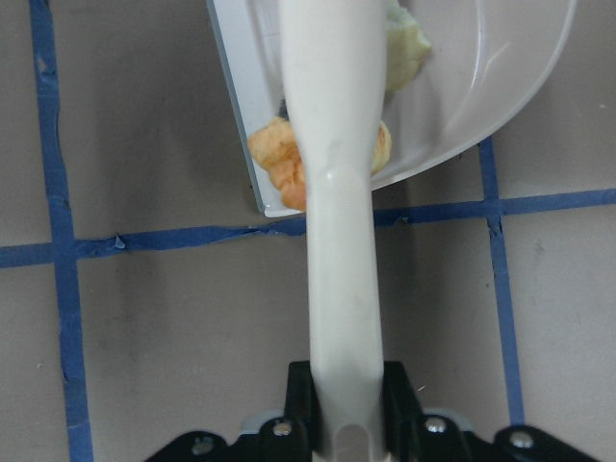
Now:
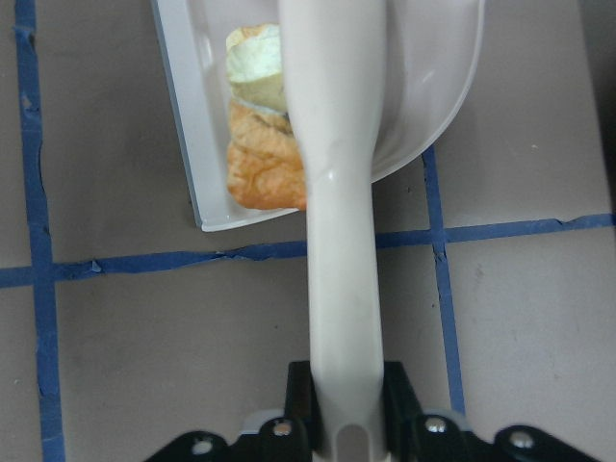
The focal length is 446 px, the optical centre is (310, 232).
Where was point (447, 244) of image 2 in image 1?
[503, 217]
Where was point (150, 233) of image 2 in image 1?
[177, 206]
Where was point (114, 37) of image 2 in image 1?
out of view
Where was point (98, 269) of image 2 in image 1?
[122, 245]
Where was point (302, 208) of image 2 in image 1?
hidden
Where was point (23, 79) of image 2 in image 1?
[37, 39]
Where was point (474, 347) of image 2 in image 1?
[534, 331]
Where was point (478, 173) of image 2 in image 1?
[539, 137]
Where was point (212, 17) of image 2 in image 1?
out of view
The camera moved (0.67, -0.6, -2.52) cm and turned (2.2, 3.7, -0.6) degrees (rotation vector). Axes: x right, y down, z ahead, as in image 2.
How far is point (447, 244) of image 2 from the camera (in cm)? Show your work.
Same point in image 1: (503, 217)
Lens distortion: small
Without the rotation = (503, 217) rotated by (-2.2, -3.7, 0.6) degrees = (470, 236)
Shift in x = 470 - 447 = 23 px
Pixels from centre = 470 - 310 = 160 px
Depth = (focal length * move right - pixels from centre * move ahead) / shift = (446 * 0.67 - 160 * (-2.52)) / 23 = (298.82 - (-403.2)) / 23 = 702.02 / 23 = 30.5 cm
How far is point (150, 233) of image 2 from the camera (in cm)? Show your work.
Same point in image 1: (177, 206)
Lens distortion: small
Without the rotation = (177, 206) rotated by (-2.2, -3.7, 0.6) degrees = (145, 221)
Shift in y = 221 - 233 = -12 px
Pixels from centre = 221 - 232 = -11 px
Depth = (focal length * move down - pixels from centre * move ahead) / shift = (446 * (-0.6) - (-11) * (-2.52)) / (-12) = (-267.6 - 27.72) / (-12) = -295.32 / (-12) = 24.6 cm
